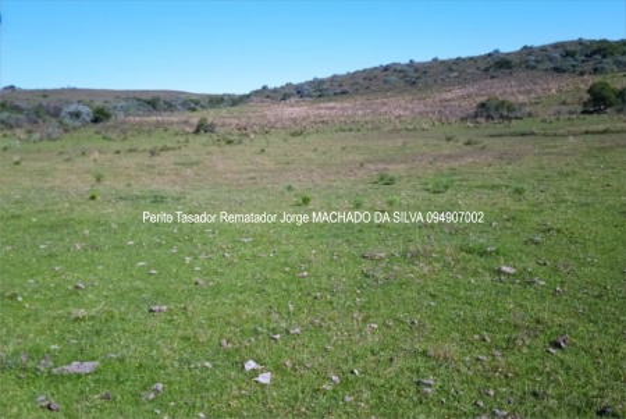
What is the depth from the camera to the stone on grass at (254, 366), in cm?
680.1
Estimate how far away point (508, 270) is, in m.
10.172
